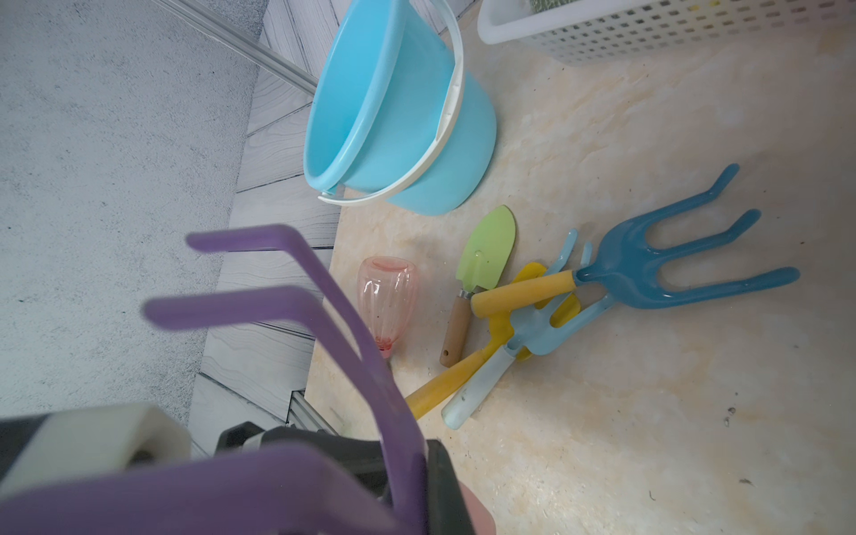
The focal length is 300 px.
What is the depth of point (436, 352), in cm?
38.6
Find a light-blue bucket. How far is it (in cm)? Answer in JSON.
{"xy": [388, 93], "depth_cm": 24.1}
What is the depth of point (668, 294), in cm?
20.9
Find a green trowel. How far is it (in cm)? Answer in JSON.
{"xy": [479, 268], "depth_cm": 33.7}
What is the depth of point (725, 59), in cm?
21.3
